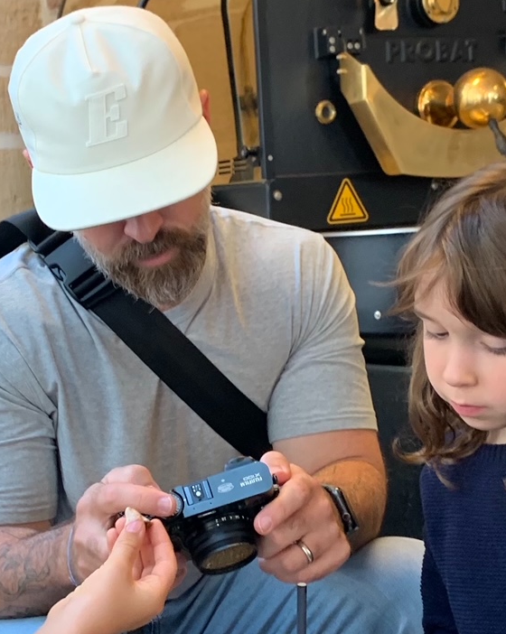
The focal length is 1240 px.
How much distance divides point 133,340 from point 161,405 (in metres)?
0.12

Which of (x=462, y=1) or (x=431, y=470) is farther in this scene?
(x=462, y=1)

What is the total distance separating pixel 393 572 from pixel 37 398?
1.80 ft

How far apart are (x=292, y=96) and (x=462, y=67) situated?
425mm

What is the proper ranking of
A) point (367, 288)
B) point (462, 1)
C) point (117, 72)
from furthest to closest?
point (462, 1), point (367, 288), point (117, 72)

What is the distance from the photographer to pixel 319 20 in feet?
8.55

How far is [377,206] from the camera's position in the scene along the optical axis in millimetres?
2695

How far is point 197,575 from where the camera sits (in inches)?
68.0

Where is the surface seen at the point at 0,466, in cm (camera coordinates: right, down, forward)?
(-34, 20, 167)

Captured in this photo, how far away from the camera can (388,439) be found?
239 cm

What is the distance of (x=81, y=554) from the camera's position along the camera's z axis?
1434mm

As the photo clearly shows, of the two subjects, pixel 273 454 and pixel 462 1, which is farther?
pixel 462 1

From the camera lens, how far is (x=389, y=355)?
95.9 inches

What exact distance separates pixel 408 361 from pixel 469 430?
0.80 metres

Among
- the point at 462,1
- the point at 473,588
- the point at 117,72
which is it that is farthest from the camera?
the point at 462,1

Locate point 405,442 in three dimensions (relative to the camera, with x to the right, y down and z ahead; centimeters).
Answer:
(29, 24, 234)

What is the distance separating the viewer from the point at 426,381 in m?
1.44

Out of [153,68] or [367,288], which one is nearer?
[153,68]

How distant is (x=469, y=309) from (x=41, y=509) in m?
0.73

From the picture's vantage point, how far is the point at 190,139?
169 cm

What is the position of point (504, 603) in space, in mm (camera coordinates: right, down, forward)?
(271, 309, 1336)

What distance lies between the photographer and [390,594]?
66.7 inches

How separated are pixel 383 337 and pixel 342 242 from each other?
0.20m
